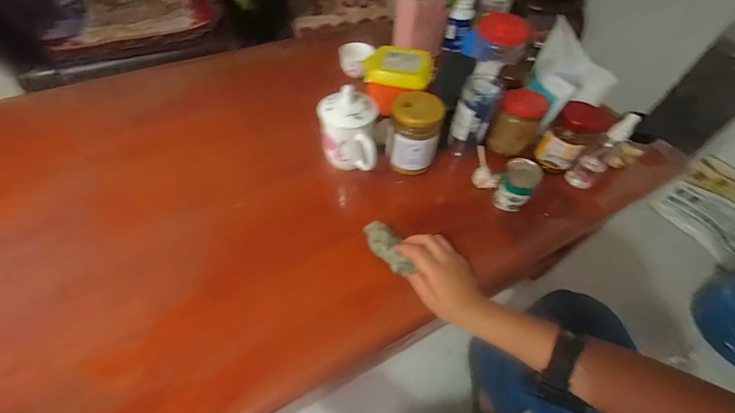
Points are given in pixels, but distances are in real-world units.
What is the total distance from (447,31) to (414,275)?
63.7 cm

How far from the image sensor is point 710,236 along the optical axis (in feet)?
3.460

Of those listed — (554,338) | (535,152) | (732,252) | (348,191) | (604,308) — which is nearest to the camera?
(554,338)

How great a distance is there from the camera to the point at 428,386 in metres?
0.804

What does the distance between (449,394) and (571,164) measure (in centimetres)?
61.0

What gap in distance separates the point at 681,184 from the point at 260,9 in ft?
5.650

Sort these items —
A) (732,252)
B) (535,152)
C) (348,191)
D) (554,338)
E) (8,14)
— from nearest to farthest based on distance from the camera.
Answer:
(554,338) < (535,152) < (348,191) < (8,14) < (732,252)

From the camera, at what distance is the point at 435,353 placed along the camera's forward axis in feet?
2.742

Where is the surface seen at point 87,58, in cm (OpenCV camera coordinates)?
(-84.8, -44.9, 96.6)

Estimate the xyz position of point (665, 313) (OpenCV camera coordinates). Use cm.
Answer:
(98.6, 35.3, 105.6)

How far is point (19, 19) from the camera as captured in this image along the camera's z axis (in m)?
0.845

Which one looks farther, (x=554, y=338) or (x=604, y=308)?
(x=604, y=308)

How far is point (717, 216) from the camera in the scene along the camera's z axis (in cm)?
102.4

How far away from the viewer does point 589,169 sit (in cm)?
55.2

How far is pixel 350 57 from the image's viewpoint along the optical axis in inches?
27.18

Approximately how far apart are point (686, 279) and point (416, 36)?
1.293 metres

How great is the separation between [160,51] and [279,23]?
0.551 m

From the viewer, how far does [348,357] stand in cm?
58.1

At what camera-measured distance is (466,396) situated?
784 millimetres

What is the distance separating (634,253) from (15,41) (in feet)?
6.373

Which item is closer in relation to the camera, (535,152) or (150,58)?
(535,152)

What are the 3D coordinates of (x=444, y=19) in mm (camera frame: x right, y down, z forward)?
(180, -434, 741)

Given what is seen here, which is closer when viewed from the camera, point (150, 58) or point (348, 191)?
point (348, 191)
